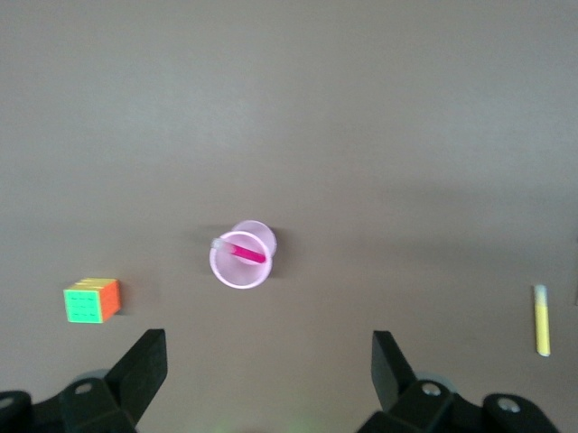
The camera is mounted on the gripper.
1. Hey, is the pink marker @ 236,250 within 60cm of your fingertips right now?
Yes
2. Please find the distance between the pink cup @ 237,272 and the gripper's fingertips. [cm]
41.3
